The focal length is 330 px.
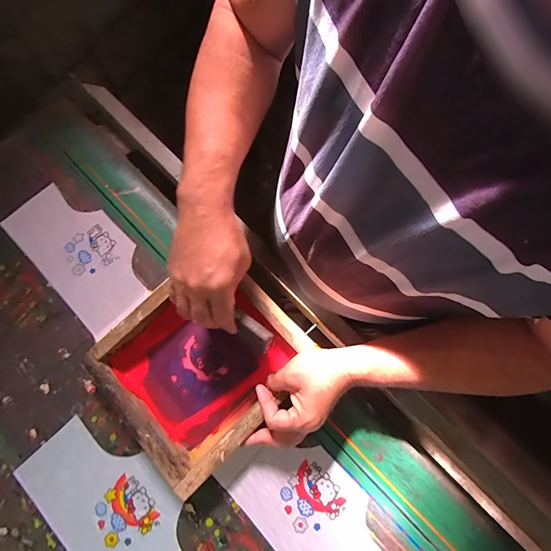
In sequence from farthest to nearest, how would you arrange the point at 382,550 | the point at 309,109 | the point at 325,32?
the point at 382,550, the point at 309,109, the point at 325,32

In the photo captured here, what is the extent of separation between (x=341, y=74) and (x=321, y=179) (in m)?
0.10

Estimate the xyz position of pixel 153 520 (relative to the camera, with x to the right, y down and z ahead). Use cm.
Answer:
(-16.6, 33.4, 44.6)

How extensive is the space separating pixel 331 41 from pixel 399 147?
0.10m

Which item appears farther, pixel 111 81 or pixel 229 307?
pixel 111 81

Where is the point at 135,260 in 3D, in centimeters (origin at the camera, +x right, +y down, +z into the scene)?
(-22.6, -2.5, 52.7)

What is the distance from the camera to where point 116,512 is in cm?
45.0

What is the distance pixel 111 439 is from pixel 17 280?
29.0 centimetres

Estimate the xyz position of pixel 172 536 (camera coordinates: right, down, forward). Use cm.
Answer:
(-13.9, 35.2, 44.2)

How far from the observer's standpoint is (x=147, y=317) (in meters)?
0.47

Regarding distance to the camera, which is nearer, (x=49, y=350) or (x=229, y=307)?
(x=229, y=307)

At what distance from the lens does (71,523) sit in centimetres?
44.4

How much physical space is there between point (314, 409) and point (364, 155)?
289 millimetres

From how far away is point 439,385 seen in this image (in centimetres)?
38.7

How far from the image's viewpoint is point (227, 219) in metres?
0.37

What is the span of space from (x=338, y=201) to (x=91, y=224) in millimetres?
428

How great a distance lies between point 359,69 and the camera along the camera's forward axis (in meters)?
0.25

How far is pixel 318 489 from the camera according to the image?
1.487 ft

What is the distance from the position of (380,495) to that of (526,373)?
0.25m

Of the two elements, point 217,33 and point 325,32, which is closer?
point 325,32

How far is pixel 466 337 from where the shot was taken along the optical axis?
0.38m

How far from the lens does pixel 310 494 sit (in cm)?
45.2

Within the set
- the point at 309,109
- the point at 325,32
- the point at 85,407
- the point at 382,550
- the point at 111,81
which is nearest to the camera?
the point at 325,32
